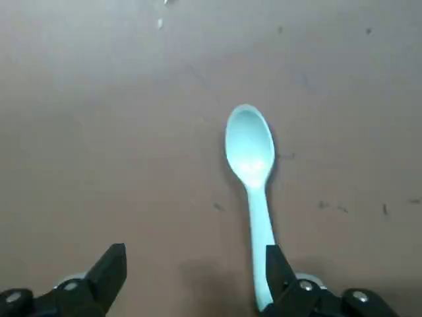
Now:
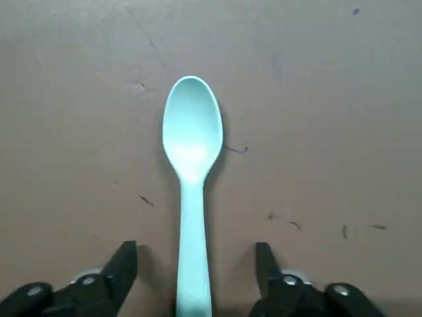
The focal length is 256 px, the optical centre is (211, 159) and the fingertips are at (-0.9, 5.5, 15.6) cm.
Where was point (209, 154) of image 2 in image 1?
[265, 164]
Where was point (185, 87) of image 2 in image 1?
[241, 117]
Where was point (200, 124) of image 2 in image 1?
[255, 142]
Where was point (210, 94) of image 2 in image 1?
[261, 117]
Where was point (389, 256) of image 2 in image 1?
out of view
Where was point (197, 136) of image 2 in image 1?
[254, 151]
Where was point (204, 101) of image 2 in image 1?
[256, 124]
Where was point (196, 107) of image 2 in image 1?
[250, 130]
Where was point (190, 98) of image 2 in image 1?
[245, 124]
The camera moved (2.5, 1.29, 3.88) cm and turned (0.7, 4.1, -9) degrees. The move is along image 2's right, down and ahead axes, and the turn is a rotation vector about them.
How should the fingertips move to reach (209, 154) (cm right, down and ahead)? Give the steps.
Match in image 1: (265, 164)
Lens distortion: small
Corrected for the turn = (265, 164) rotated by (-0.7, -4.1, 9) degrees = (245, 174)
Parallax in x = 245 - 209 = 36 px
Pixels from centre = 245 - 211 = 34 px
Depth = (focal length * move right - pixels from centre * move ahead) / parallax = (256 * 2.5 - 34 * 3.88) / 36 = (640 - 131.92) / 36 = 508.08 / 36 = 14.1 cm
Right of the camera = (x - centre x) * depth / focal length = (209 - 211) * 14.1 / 256 = -0.1 cm
Down from the camera = (y - centre y) * depth / focal length = (154 - 159) * 14.1 / 256 = -0.3 cm
Offset = (right, down, depth) - fingertips = (-0.1, -0.3, 14.1) - (-0.9, 5.5, 15.6) = (0.8, -5.8, -1.5) cm
If I closed now, would that point be between the fingertips? no
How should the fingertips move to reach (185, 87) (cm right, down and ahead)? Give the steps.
Match in image 1: (241, 117)
Lens distortion: small
Corrected for the turn = (241, 117) rotated by (-0.7, -4.1, 9) degrees = (228, 124)
Parallax in x = 228 - 185 = 43 px
Pixels from centre = 228 - 211 = 17 px
Depth = (focal length * move right - pixels from centre * move ahead) / parallax = (256 * 2.5 - 17 * 3.88) / 43 = (640 - 65.96) / 43 = 574.04 / 43 = 13.3 cm
Right of the camera = (x - centre x) * depth / focal length = (185 - 211) * 13.3 / 256 = -1.4 cm
Down from the camera = (y - centre y) * depth / focal length = (87 - 159) * 13.3 / 256 = -3.7 cm
Offset = (right, down, depth) - fingertips = (-1.4, -3.7, 13.3) - (-0.9, 5.5, 15.6) = (-0.5, -9.2, -2.3) cm
If I closed now, would that point be between the fingertips? no
